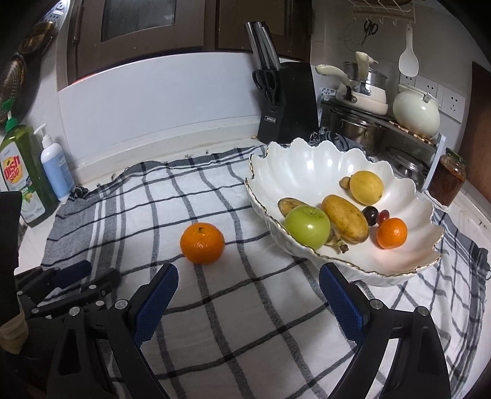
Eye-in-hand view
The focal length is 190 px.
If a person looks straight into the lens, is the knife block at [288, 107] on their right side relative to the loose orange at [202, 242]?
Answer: no
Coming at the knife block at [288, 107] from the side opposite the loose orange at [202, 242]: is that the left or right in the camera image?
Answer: right
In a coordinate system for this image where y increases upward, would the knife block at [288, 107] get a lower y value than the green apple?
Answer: no
